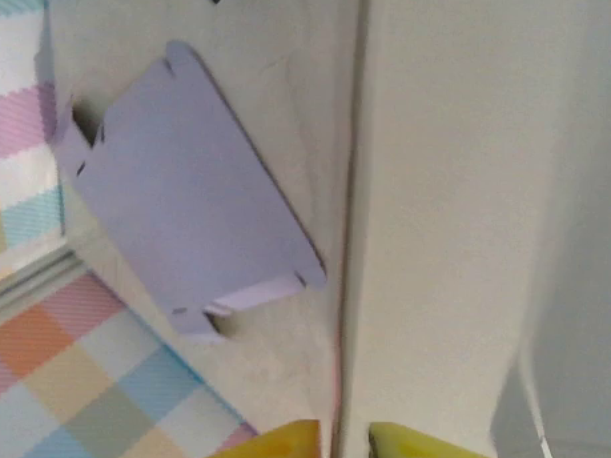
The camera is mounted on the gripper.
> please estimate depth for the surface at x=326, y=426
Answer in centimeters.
I'd estimate 59.5 cm.
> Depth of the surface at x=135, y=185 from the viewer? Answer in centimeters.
Close to 56.4 cm.
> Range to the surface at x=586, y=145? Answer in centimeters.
Its depth is about 24.4 cm.
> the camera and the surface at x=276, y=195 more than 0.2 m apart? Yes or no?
Yes.
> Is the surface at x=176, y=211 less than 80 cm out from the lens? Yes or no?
Yes.
